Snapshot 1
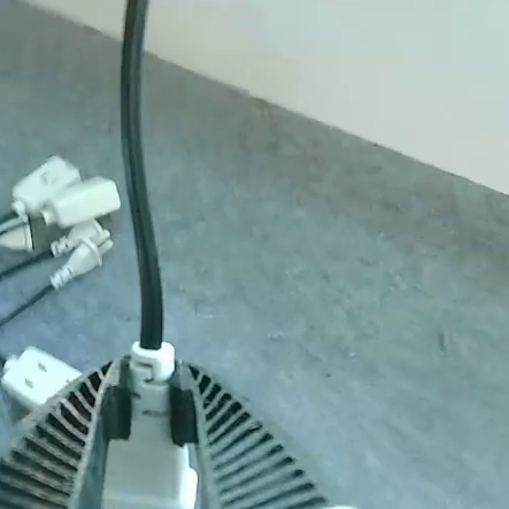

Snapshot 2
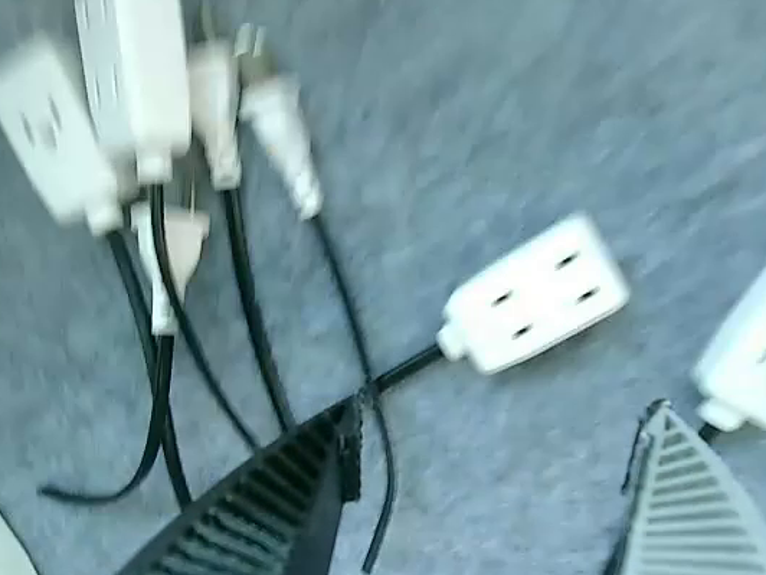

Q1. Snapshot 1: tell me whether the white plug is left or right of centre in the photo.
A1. Left

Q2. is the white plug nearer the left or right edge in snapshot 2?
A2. Right

